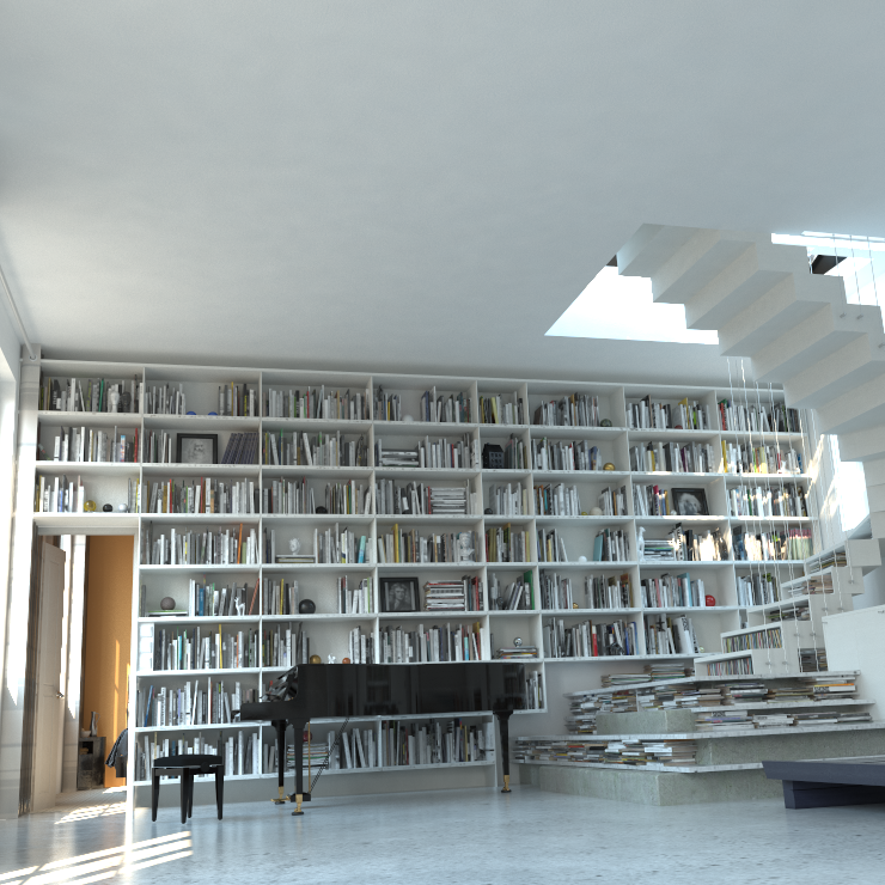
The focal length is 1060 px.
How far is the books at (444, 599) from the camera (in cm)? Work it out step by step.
Edges: (424, 600), (464, 599)
Actual span ≈ 30.6 cm
Apparent span = √((464 − 424)² + (600 − 599)²) = 40 px
Depth = focal length × actual span ÷ apparent span = 1060 × 30.6 ÷ 40 = 810.9 cm
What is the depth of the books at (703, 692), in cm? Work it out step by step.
Edges: (681, 691), (720, 691)
Actual span ≈ 23.8 cm
Apparent span = 720 − 681 = 39 px
Depth = focal length × actual span ÷ apparent span = 1060 × 23.8 ÷ 39 = 646.9 cm
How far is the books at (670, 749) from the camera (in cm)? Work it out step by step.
Edges: (644, 750), (696, 749)
Actual span ≈ 27.9 cm
Apparent span = √((696 − 644)² + (750 − 749)²) = 52 px
Depth = focal length × actual span ÷ apparent span = 1060 × 27.9 ÷ 52 = 568.7 cm
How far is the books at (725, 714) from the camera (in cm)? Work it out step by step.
Edges: (696, 715), (748, 715)
Actual span ≈ 29.7 cm
Apparent span = 748 − 696 = 52 px
Depth = focal length × actual span ÷ apparent span = 1060 × 29.7 ÷ 52 = 605.4 cm
